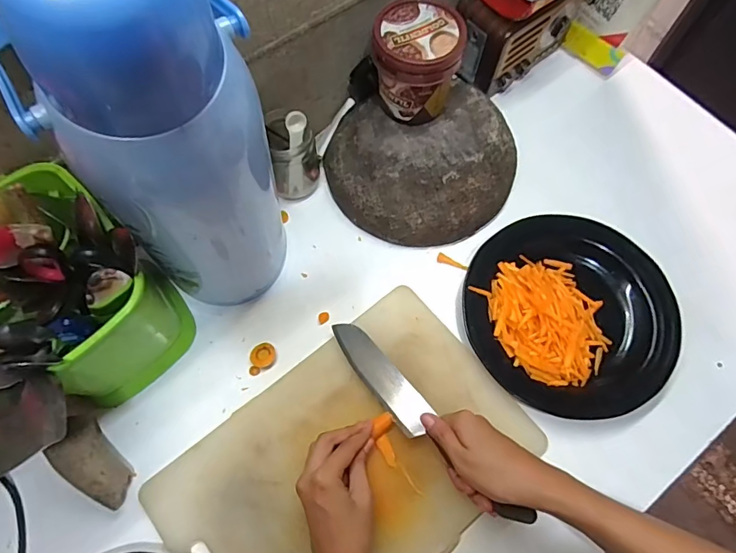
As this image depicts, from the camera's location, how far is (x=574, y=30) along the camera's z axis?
2.254 ft

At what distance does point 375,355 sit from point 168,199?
25.6cm

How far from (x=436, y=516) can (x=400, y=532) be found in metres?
0.038

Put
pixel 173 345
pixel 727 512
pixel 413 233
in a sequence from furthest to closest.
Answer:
pixel 727 512 > pixel 413 233 > pixel 173 345

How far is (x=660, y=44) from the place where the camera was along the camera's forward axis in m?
1.583

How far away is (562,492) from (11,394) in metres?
0.424

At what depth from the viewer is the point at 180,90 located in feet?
0.848

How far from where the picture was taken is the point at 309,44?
50.1cm

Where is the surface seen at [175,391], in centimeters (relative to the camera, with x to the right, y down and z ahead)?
(-20.7, 12.5, 50.2)

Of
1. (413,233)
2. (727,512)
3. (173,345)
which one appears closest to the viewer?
(173,345)

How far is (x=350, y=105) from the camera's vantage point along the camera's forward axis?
60.0 cm

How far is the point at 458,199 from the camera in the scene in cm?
54.5

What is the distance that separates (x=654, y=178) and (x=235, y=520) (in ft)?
2.068

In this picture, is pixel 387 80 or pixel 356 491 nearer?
pixel 356 491

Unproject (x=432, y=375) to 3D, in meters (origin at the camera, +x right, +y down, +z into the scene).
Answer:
(0.068, 0.106, 0.499)

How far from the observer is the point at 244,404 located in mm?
487

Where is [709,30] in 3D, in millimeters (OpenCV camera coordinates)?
(967, -694, 1373)

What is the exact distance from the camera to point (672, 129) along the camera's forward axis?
0.647 meters

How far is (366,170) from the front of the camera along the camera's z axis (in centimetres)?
54.4

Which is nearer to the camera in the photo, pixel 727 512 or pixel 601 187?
pixel 601 187

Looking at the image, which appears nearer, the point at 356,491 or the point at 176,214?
the point at 176,214

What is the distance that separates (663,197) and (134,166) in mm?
597

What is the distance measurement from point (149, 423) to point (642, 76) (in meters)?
0.789
